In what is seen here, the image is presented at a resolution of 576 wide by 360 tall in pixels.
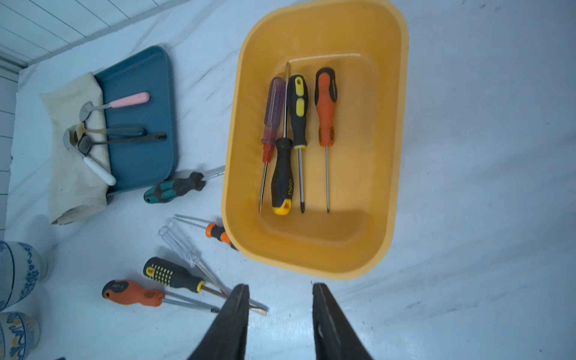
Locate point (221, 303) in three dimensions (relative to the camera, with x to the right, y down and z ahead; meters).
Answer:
(-0.080, 0.159, 0.280)

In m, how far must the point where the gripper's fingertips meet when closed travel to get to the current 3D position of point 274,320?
0.20

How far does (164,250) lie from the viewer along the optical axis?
31.8cm

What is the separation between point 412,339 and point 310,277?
11.5 cm

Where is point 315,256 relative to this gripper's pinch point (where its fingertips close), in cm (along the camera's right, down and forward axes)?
(3.7, 2.4, 11.4)

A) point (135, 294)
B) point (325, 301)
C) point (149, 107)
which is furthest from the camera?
point (149, 107)

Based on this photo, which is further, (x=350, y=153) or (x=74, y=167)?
(x=74, y=167)

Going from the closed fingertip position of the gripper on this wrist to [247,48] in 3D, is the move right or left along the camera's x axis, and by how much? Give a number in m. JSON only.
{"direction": "left", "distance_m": 0.036}

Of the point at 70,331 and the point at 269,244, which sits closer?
the point at 269,244

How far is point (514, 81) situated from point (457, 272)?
0.603 feet

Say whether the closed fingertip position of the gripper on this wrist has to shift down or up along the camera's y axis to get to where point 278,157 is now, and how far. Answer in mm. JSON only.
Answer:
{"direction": "up", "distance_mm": 77}

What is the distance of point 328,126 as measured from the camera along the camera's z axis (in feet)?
0.76

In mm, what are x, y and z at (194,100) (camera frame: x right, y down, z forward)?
(-136, -119, 322)

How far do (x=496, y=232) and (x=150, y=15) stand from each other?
0.59 meters

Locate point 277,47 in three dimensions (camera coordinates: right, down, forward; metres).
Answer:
(-0.003, -0.154, 0.250)

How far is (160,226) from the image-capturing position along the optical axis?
0.32m

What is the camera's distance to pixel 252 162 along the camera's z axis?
0.25m

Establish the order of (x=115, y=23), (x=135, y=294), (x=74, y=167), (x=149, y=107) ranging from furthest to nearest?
(x=115, y=23) > (x=74, y=167) > (x=149, y=107) > (x=135, y=294)

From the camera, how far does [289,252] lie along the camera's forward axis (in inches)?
8.51

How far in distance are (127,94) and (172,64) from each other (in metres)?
0.11

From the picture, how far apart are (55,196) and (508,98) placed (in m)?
0.66

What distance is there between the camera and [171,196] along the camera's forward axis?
11.66 inches

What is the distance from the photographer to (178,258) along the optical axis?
12.17 inches

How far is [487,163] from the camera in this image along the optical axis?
199mm

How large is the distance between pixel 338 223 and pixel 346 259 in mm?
46

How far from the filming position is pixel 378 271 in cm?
22.2

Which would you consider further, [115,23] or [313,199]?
[115,23]
